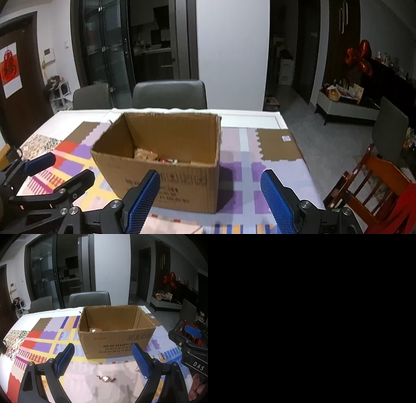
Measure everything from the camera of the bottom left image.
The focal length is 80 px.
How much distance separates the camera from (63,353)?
0.08 meters

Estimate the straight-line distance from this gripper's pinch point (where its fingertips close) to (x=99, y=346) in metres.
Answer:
0.11

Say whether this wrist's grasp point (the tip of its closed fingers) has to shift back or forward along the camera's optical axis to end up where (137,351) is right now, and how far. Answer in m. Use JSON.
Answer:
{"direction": "back", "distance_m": 0.041}

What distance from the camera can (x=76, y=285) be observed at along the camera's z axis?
294.3 cm

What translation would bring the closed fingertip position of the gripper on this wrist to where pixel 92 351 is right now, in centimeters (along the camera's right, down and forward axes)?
(-3.3, 6.0, 11.9)

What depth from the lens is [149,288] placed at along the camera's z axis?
7.116ft

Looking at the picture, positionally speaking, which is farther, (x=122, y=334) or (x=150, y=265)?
(x=150, y=265)

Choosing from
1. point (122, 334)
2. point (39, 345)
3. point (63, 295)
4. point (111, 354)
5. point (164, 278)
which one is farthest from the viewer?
point (63, 295)

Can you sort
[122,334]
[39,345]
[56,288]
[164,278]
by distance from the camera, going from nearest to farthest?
1. [122,334]
2. [39,345]
3. [56,288]
4. [164,278]

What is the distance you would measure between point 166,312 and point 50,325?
290.8 cm

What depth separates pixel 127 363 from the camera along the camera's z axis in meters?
0.27

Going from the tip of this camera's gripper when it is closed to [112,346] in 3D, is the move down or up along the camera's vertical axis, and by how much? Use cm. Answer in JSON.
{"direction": "down", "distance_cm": 4.1}

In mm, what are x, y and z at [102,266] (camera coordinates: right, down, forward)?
(-6, -884, 1045)

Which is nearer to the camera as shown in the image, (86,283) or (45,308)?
(45,308)

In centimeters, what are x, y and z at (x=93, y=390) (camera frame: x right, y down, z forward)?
(-3.0, 22.3, 18.9)

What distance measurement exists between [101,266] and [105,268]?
0.234ft

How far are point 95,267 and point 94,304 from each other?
811 millimetres

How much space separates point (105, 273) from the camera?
1122 millimetres

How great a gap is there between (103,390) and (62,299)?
170.9 centimetres

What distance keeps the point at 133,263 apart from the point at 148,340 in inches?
143.23

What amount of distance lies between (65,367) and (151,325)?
25.8 cm

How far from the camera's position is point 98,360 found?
285 mm

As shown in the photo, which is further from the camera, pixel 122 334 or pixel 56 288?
pixel 56 288

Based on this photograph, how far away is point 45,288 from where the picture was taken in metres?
1.25

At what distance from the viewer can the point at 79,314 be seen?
1.866 feet

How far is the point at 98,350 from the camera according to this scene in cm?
24.8

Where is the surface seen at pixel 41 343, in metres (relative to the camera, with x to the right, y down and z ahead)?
(-0.349, 0.116, 0.342)
